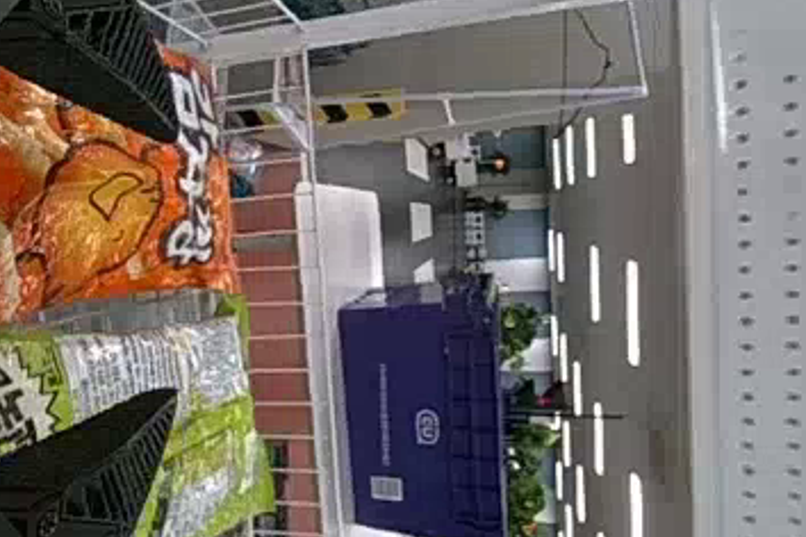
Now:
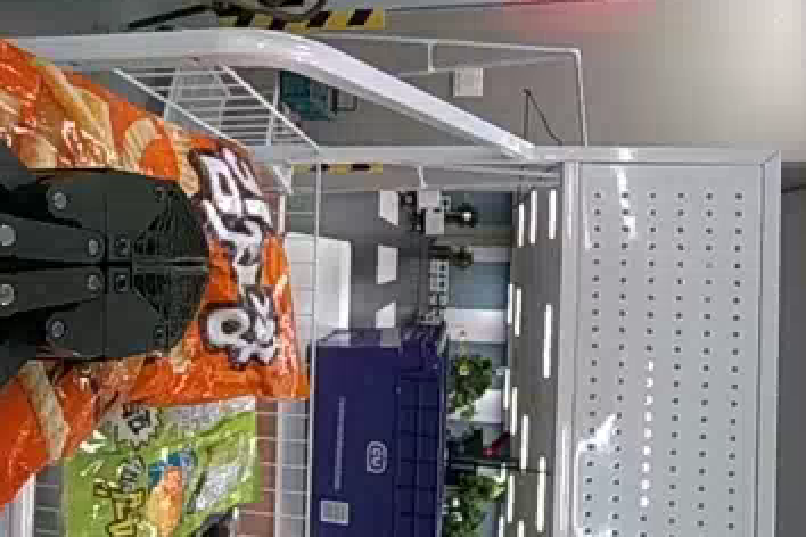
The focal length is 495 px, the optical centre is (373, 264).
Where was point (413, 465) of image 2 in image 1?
[468, 432]
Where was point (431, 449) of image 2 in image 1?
[489, 413]
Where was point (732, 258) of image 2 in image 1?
out of view
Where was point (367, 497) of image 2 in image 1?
[420, 470]
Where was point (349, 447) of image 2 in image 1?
[394, 417]
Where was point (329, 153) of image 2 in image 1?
[312, 30]
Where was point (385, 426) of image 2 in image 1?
[435, 392]
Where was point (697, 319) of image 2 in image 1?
out of view
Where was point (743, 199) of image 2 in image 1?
out of view
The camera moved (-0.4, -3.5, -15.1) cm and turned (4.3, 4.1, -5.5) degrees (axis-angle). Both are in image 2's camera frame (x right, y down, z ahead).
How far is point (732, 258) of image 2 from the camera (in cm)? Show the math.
Match in image 1: out of view, so can't triangulate
Depth by eye: about 45.2 cm
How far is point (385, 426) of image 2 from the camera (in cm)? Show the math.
Match in image 1: (435, 392)
Lens distortion: small
Without the rotation = (435, 392) rotated by (-4.3, -4.1, 5.5) degrees = (386, 435)
Disparity in y = 435 - 426 = 9 px, too small to triangulate
Depth by eye: about 113.8 cm
